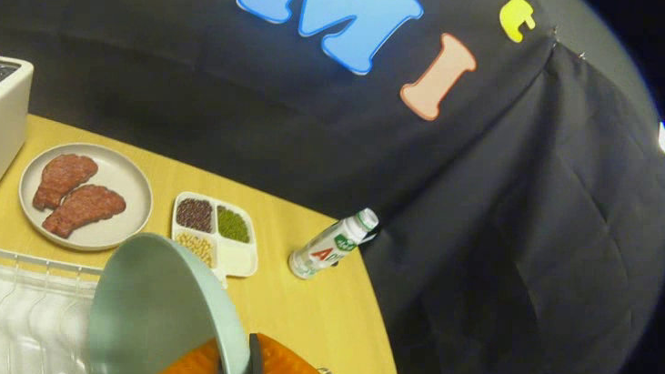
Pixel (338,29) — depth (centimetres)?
Around 54.0 cm
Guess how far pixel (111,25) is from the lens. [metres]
Around 0.337 m
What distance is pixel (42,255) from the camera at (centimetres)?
Around 21.5 cm
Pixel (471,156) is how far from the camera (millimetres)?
Around 903 mm
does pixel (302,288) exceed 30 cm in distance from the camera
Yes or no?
Yes
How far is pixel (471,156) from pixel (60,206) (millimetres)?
Around 1041 mm
